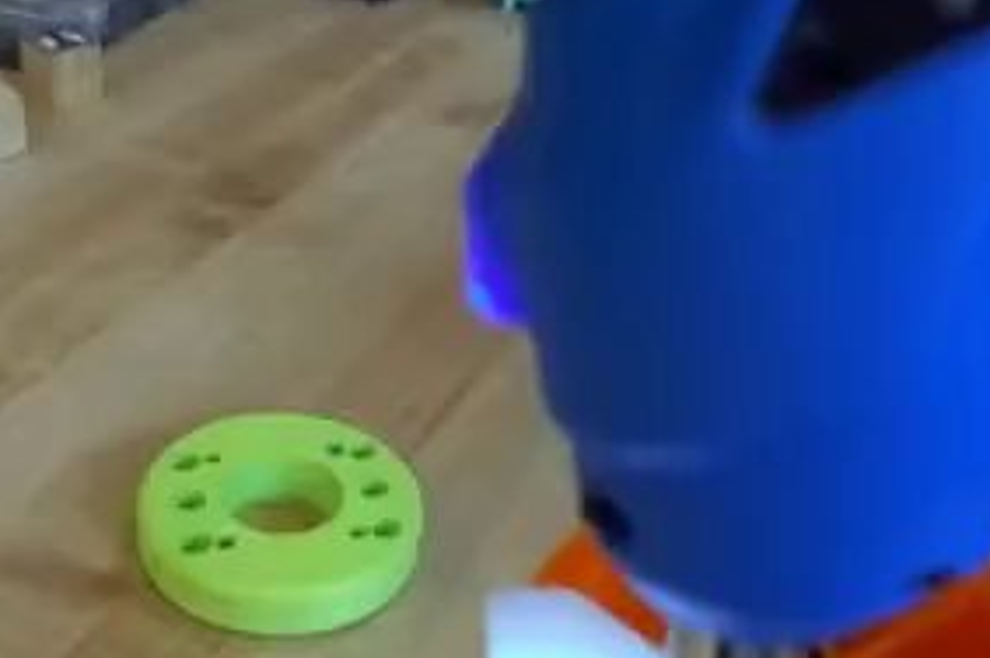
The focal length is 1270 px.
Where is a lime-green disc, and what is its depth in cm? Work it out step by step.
Position in the image: (278, 505)
Opposite edges: (138, 525), (421, 525)
Span in pixels = 421 − 138 = 283 px
Actual span ≈ 8.5 cm
Depth = focal length × actual span ÷ span in pixels = 1270 × 8.5 ÷ 283 = 38.1 cm
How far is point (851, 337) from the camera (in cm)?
6.9
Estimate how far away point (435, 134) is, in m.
0.663
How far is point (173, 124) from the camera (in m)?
0.641
